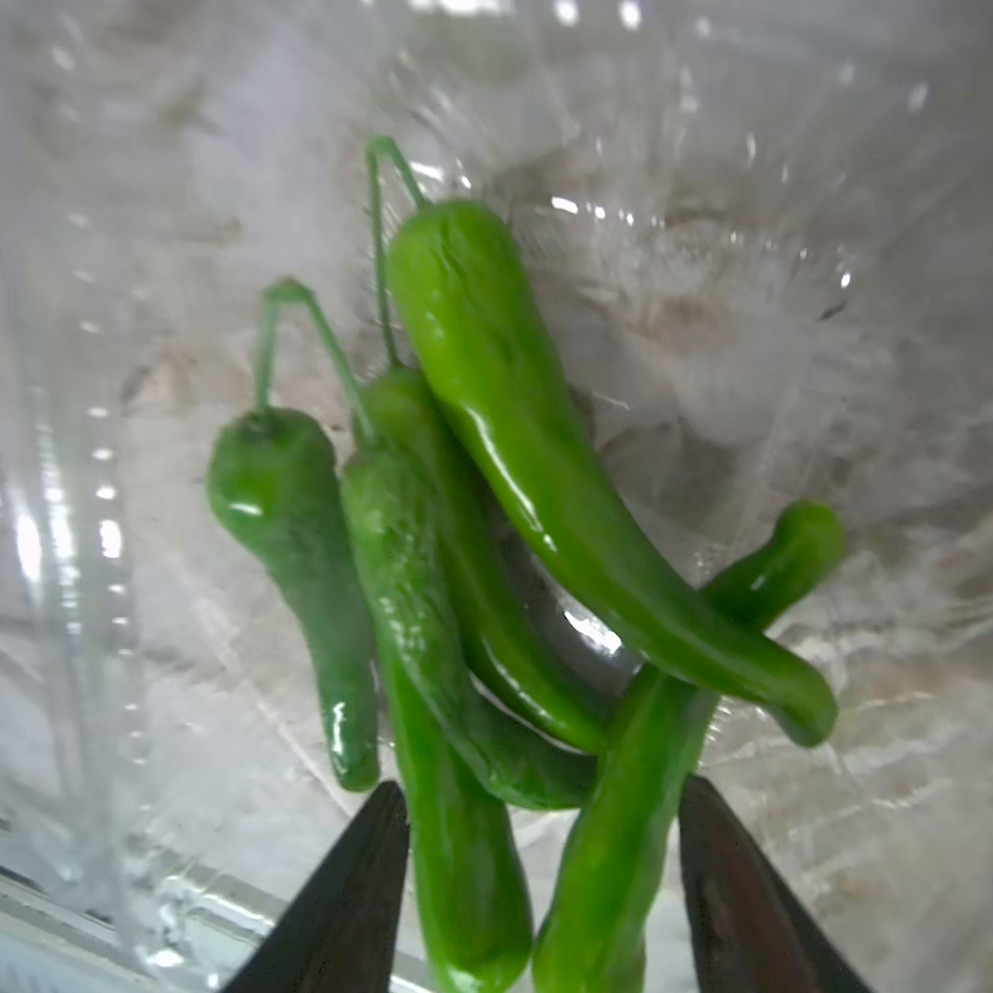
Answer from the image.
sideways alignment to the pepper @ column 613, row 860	11 mm to the right.
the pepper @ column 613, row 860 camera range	95 mm.
